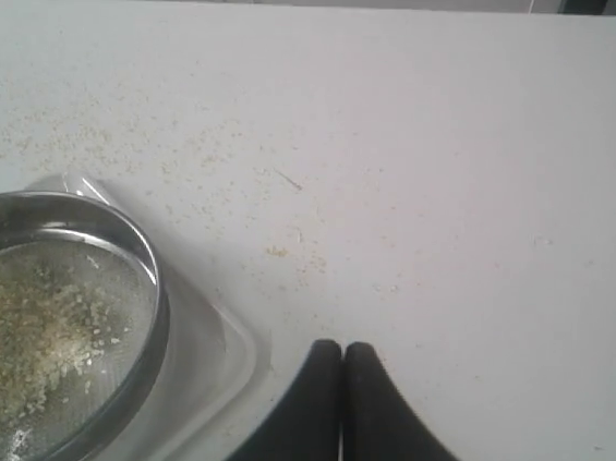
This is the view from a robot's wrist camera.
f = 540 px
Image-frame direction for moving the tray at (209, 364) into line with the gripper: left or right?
right
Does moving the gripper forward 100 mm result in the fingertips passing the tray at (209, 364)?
no
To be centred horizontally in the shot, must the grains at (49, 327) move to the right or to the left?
right
